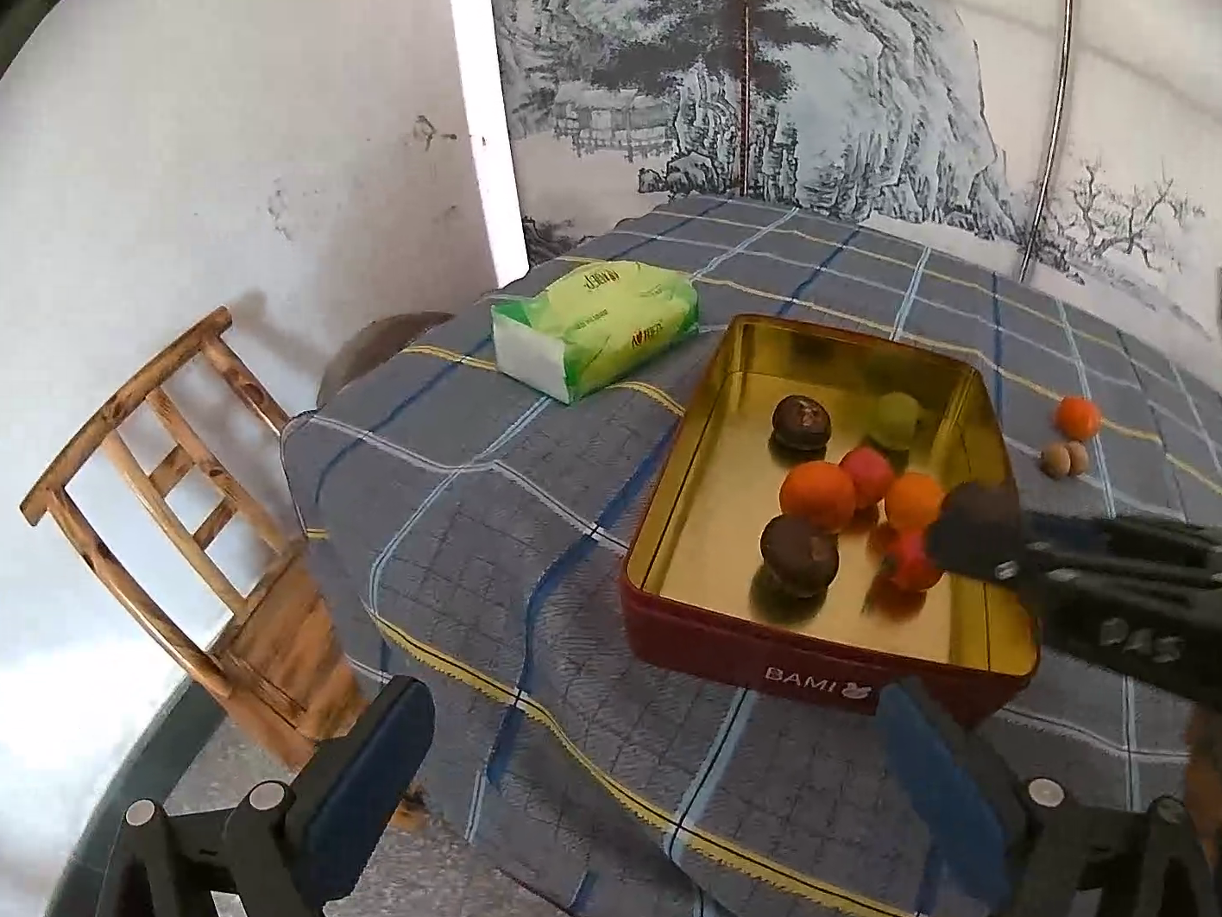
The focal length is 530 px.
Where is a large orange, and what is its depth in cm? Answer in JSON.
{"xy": [1080, 417], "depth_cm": 31.1}
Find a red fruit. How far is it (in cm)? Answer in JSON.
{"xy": [868, 468], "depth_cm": 26.6}
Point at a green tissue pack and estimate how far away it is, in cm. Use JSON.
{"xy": [605, 316], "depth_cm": 33.7}
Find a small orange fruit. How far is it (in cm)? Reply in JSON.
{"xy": [821, 491], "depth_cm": 24.8}
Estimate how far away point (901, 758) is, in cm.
8.7
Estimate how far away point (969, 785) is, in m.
0.065
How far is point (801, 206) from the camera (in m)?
0.753
